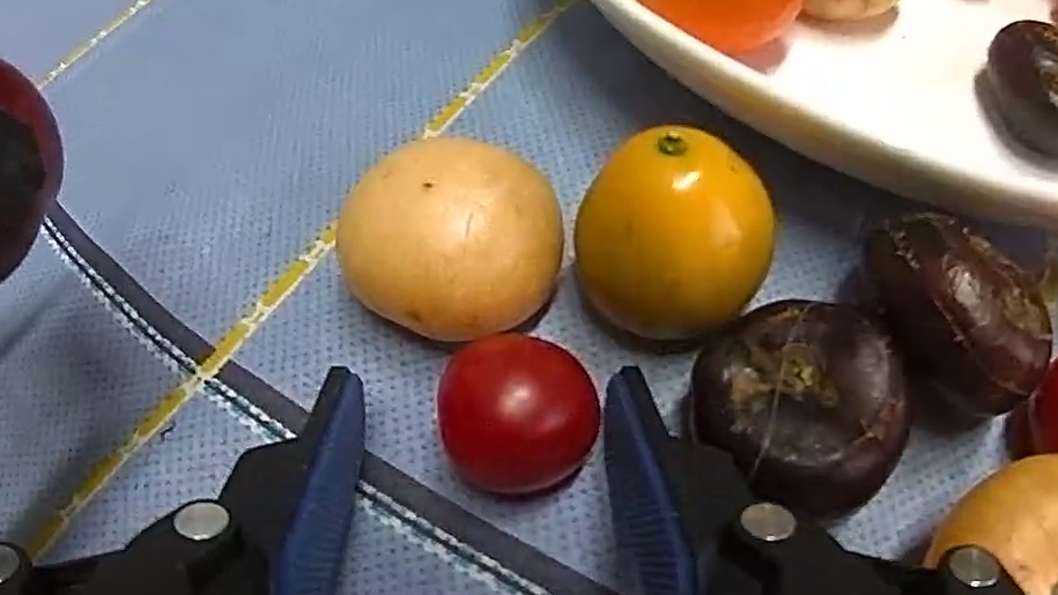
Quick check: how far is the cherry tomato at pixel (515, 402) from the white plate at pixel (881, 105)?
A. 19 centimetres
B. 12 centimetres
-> B. 12 centimetres
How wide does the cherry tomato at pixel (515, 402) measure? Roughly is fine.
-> 3 centimetres.
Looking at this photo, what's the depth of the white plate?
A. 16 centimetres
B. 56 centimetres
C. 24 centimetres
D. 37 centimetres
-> A. 16 centimetres
